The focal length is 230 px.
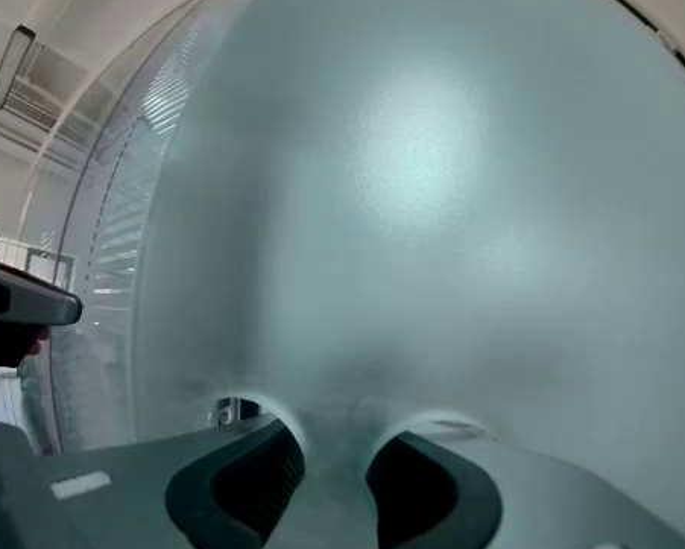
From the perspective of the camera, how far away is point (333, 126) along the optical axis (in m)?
0.169

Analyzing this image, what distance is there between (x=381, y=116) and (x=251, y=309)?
0.578 feet

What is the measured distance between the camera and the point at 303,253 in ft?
0.495

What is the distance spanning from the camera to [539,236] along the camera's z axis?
120 mm

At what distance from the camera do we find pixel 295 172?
0.166m

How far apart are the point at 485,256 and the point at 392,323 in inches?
2.74

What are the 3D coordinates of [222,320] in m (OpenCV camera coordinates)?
(-0.087, 0.032, 0.152)

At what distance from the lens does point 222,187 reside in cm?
17.3

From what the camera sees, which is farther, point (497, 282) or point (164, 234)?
point (164, 234)

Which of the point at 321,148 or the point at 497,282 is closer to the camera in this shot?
the point at 497,282

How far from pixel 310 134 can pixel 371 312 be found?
0.484ft

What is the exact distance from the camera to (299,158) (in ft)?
0.553

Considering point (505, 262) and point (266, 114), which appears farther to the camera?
point (266, 114)

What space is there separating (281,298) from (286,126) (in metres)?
0.147

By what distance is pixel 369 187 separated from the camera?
0.495 feet

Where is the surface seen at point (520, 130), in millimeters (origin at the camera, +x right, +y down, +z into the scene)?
(136, -116, 138)

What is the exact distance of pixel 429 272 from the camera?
0.430 ft

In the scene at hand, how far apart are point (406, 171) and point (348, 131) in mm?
58

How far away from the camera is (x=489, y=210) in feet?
0.429

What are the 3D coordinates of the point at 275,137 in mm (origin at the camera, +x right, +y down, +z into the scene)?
(-56, -117, 178)

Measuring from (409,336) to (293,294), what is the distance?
0.077 meters
